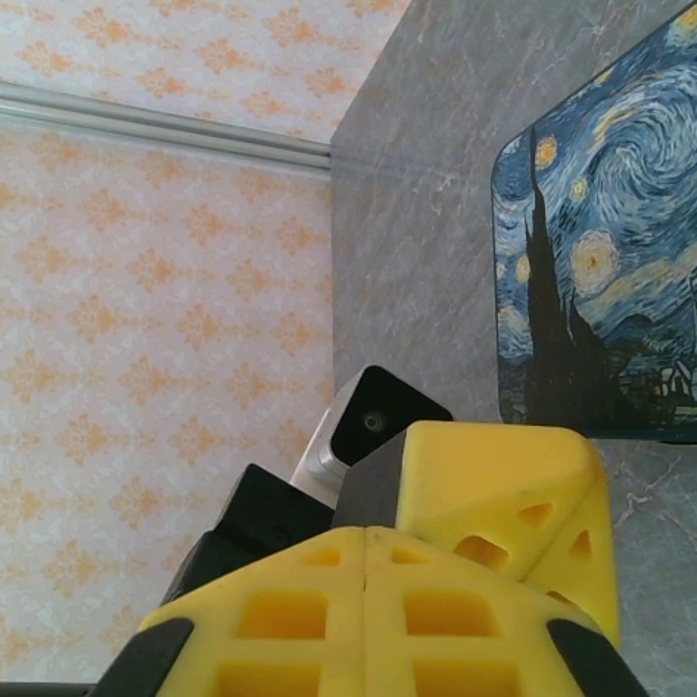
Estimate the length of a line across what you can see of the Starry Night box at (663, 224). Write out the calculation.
Physical span: about 12.7 cm
Edges: (663, 27), (663, 438)
Span in the image = 438 - 27 = 411 px
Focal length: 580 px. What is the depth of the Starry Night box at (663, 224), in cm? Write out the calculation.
Depth = focal length * physical span / span in the image = 580 * 12.7 / 411 = 17.9 cm
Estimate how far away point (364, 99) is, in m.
0.663
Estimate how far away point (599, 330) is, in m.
0.197
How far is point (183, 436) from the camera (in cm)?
69.9
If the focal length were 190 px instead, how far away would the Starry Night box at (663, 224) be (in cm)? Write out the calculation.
Depth = focal length * physical span / span in the image = 190 * 12.7 / 411 = 5.9 cm
